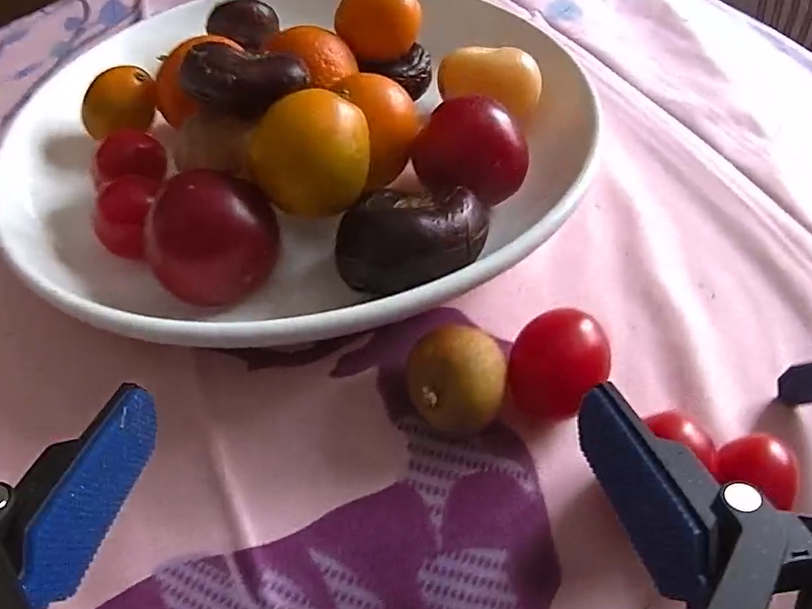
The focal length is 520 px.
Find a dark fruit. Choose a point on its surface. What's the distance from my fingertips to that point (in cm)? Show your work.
Where the fingertips would meet: pixel (365, 380), depth: about 13.1 cm
Dark fruit: pixel (398, 239), depth: about 13.3 cm
Ahead = object depth - fingertip depth = 13.3 - 13.1 = 0.2 cm
Right of the fingertips: about 0.8 cm
Down from the fingertips: about -3.6 cm
Distance = sqrt(ahead^2 + right^2 + down^2) = sqrt(0.2^2 + 0.8^2 + (-3.6)^2) = 3.7 cm
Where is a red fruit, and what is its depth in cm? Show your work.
Pixel: (468, 144)
Edges: (420, 133), (528, 161)
Apparent size = sqrt((528 - 420)^2 + (161 - 133)^2) = 112 px
Real size: about 3.7 cm
Distance from the camera = focal length * real size / apparent size = 520 * 3.7 / 112 = 17.2 cm
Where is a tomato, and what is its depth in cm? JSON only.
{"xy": [563, 353], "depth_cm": 12.4}
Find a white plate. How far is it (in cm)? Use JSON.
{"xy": [38, 182], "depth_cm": 18.4}
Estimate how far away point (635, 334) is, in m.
0.152
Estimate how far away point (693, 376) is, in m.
0.139
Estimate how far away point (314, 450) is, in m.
0.131
